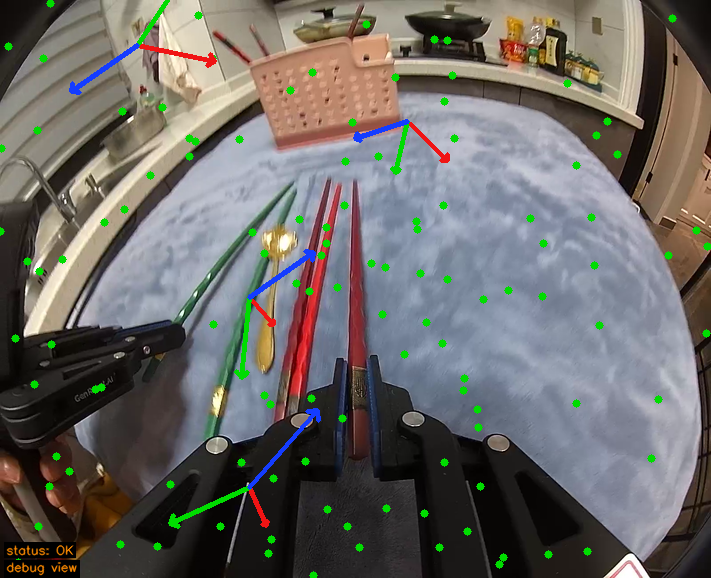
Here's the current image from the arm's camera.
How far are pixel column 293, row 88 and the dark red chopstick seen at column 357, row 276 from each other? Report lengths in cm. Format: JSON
{"answer_cm": 28.6}
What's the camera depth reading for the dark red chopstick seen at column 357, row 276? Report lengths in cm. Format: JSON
{"answer_cm": 17.9}
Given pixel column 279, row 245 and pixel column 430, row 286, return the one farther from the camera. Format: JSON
{"answer": "pixel column 279, row 245"}
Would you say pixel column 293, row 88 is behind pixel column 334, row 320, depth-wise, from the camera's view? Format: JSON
{"answer": true}
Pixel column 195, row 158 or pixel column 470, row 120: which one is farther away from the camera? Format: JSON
{"answer": "pixel column 195, row 158"}
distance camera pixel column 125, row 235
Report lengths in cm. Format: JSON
{"answer_cm": 34.1}
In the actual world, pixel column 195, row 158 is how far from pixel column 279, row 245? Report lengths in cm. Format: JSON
{"answer_cm": 48.1}
